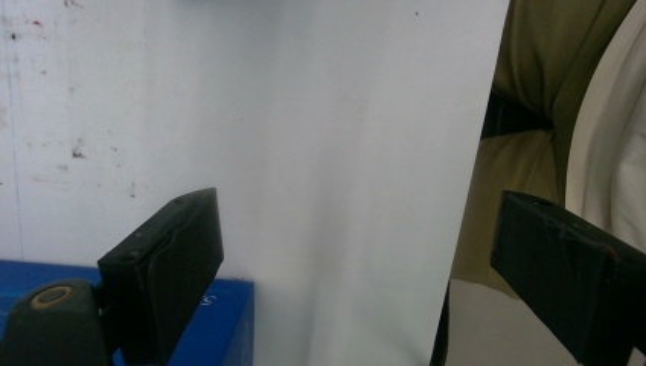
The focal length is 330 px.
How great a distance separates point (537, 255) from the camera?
77 millimetres

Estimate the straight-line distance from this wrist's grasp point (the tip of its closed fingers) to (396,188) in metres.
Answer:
0.110

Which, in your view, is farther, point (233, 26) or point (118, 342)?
point (233, 26)

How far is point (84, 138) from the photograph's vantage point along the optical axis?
0.210 meters

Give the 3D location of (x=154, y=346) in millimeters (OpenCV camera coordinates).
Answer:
(-32, 31, 63)

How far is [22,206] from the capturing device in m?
0.219

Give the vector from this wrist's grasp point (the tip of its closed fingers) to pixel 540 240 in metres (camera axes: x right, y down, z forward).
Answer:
(0.040, 0.006, -0.038)

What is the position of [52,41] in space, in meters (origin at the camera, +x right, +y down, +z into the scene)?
(-0.163, -0.085, 0.198)

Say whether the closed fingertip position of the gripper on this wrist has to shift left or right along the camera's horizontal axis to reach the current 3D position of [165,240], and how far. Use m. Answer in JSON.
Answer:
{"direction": "left", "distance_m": 0.042}

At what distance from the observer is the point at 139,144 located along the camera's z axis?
21.0 cm

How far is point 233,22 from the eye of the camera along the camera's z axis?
196mm

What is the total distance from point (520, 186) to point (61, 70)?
0.384m

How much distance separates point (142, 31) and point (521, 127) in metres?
0.382

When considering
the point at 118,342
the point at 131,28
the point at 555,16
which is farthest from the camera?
the point at 555,16

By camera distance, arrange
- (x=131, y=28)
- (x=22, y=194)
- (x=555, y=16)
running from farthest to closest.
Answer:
(x=555, y=16), (x=22, y=194), (x=131, y=28)

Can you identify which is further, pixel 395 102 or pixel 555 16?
pixel 555 16

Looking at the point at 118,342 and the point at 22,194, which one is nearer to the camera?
the point at 118,342

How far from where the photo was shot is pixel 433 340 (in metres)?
0.239

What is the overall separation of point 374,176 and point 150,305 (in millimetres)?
169

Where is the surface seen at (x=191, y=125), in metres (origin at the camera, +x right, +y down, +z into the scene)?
(-0.083, -0.036, 0.208)

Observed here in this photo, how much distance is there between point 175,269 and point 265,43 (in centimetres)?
16.5

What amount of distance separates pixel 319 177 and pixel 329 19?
0.315 feet

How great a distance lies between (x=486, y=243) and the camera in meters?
0.346

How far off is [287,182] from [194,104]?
75mm

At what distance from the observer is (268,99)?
20.5 centimetres

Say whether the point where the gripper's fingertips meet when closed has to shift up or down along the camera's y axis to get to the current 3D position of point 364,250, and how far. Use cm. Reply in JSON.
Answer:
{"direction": "down", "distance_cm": 3.8}

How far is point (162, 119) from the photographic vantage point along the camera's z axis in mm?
207
